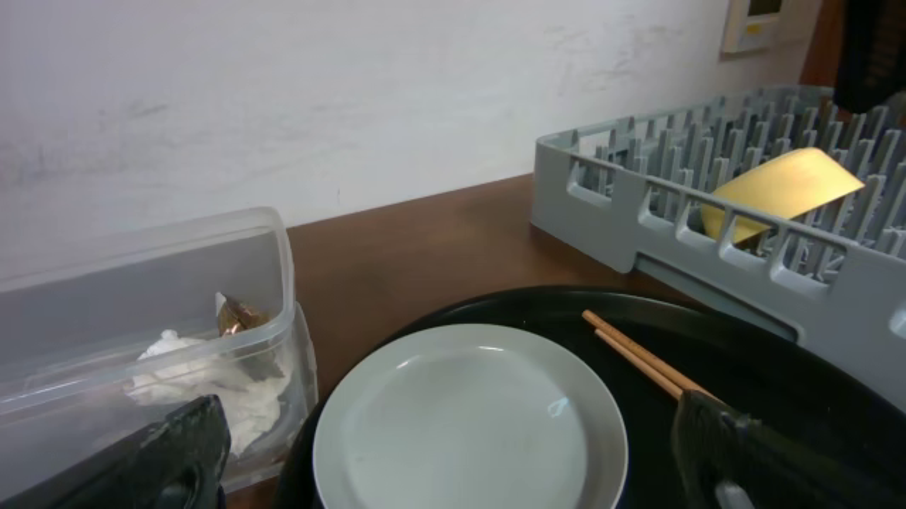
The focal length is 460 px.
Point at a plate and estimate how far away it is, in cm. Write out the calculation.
Location: (470, 422)
Edges: (322, 416), (620, 416)
Size in pixels = 620 - 322 = 298 px
Actual size ~ 18.7 cm
Depth = focal length * actual size / size in pixels = 460 * 18.7 / 298 = 28.9 cm
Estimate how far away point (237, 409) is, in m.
0.268
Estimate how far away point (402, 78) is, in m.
0.588
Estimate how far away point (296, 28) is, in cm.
51.8
